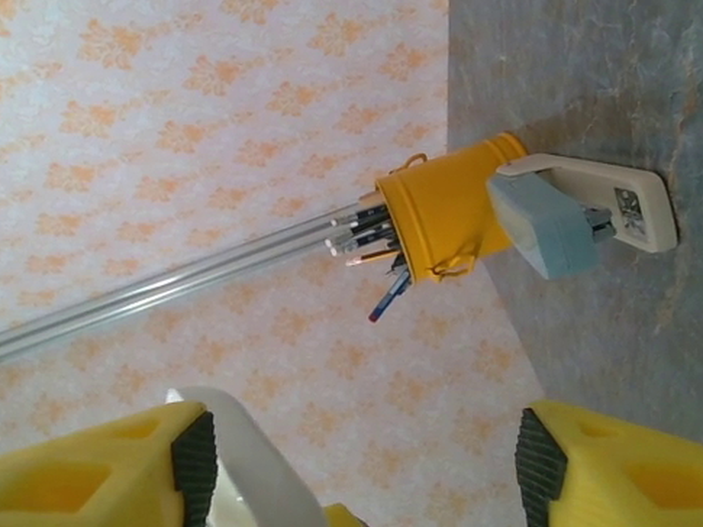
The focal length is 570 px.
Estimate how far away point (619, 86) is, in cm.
27.7
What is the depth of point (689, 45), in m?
0.219
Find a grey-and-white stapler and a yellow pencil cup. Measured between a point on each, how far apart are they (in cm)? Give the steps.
Grey-and-white stapler: at (576, 210), depth ≈ 27.3 cm
Yellow pencil cup: at (445, 210), depth ≈ 42.6 cm
Gap in the image plane ≈ 4.1 cm
Depth gap = 42.6 − 27.3 = 15.3 cm
Straight-line distance = √(gap in the image plane² + depth gap²) = √(4.1² + 15.3²) = 15.8 cm
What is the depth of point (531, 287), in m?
0.556
